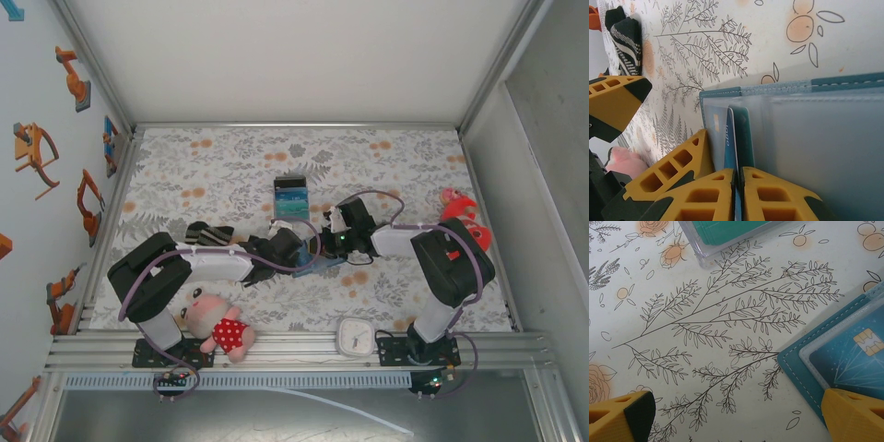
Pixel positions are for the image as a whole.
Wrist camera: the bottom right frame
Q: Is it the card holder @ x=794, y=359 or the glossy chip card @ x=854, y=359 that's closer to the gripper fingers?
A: The card holder.
